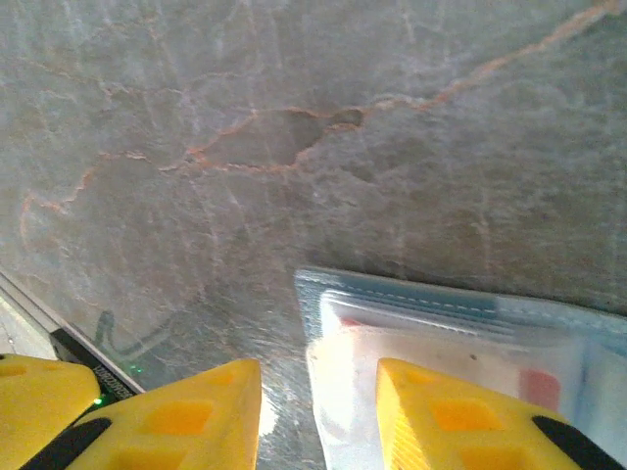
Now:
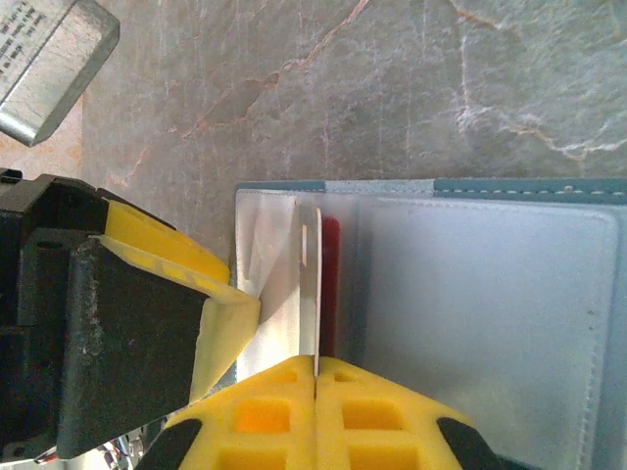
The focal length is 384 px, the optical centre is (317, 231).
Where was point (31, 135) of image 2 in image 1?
moved
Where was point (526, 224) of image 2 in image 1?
out of view
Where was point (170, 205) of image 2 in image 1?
[160, 253]
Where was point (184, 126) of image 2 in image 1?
[160, 155]
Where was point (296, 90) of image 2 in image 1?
[409, 145]
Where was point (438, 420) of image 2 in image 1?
on the gripper
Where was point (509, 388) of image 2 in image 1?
out of view
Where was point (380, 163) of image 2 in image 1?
[613, 284]
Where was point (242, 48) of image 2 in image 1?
[267, 55]
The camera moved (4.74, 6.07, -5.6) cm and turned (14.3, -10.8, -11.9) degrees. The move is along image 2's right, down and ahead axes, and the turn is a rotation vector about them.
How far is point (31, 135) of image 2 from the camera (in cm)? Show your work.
Same point in image 1: it moved, so can't triangulate
Estimated depth ≈ 9.8 cm
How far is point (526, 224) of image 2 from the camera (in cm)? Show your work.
Same point in image 1: out of view, so can't triangulate
Estimated depth ≈ 7.7 cm
